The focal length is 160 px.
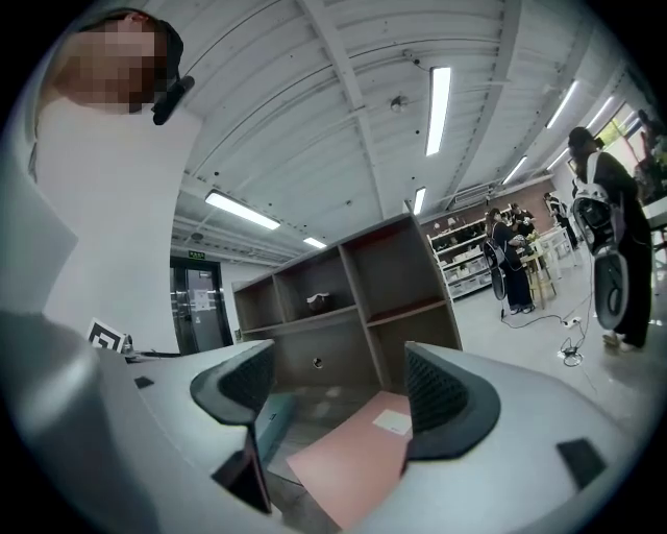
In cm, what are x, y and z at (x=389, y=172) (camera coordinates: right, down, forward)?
(105.1, -177.3, 264.3)

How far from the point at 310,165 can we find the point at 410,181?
2.29 m

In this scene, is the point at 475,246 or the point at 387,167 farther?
the point at 475,246

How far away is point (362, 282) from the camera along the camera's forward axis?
623 millimetres

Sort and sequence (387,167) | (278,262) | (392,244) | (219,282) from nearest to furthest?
1. (392,244)
2. (387,167)
3. (219,282)
4. (278,262)

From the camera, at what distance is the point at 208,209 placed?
2.16 meters

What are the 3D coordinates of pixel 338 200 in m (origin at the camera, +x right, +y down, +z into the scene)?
(0.090, -1.367, 3.156)

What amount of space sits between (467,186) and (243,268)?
7141mm

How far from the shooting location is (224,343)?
325.0 centimetres

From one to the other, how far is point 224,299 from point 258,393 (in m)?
4.54

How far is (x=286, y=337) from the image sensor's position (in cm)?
75.5

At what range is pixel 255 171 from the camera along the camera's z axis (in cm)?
188.2

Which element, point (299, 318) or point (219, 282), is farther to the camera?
point (219, 282)

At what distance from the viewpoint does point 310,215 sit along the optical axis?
3.38 m

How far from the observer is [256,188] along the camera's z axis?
2.19m

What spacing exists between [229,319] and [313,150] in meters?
4.13

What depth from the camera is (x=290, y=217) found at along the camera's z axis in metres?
3.26

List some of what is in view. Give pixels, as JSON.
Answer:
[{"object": "blue box", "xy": [274, 417]}, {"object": "pink box", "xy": [354, 447]}]
